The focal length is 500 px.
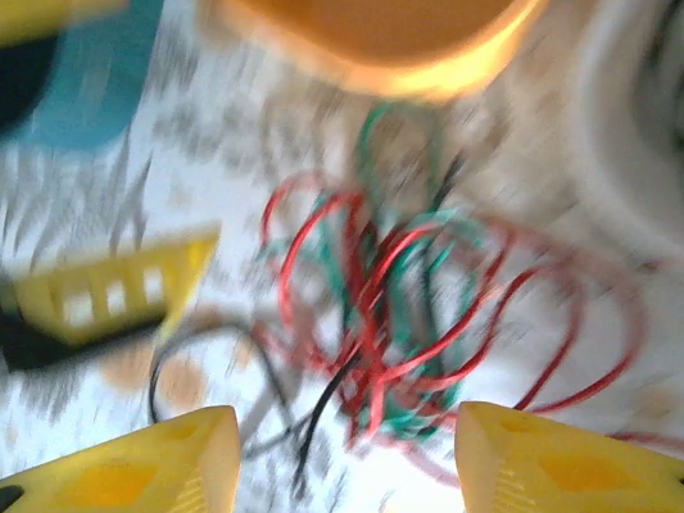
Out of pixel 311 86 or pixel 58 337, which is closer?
pixel 58 337

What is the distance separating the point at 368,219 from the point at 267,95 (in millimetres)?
84

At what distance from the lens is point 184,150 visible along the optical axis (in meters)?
0.267

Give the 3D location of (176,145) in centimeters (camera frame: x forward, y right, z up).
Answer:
(26.9, -9.0, 6.0)

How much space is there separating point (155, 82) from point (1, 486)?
0.827 ft

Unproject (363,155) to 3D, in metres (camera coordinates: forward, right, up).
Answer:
(0.231, 0.010, 0.047)

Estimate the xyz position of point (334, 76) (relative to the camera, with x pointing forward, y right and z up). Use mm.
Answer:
(237, -4, 87)

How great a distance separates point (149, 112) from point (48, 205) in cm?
9.0

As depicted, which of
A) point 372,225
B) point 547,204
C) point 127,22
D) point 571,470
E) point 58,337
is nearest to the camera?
point 571,470

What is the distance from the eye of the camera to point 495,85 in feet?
0.691

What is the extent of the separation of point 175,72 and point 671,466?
10.90 inches

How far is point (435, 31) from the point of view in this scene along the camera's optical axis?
21.8 centimetres

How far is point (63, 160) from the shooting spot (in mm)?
298

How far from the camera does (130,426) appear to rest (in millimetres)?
273

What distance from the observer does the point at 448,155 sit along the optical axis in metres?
0.217

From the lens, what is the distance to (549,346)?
0.659ft

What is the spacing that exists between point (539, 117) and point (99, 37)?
8.31 inches

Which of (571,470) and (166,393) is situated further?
(166,393)

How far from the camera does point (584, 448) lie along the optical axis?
72 mm

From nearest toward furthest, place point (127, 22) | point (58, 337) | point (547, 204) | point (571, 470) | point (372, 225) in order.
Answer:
point (571, 470) → point (58, 337) → point (547, 204) → point (372, 225) → point (127, 22)

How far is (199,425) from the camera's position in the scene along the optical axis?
8.2 centimetres

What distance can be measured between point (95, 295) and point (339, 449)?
14.4 centimetres

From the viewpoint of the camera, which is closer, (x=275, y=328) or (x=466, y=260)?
(x=466, y=260)
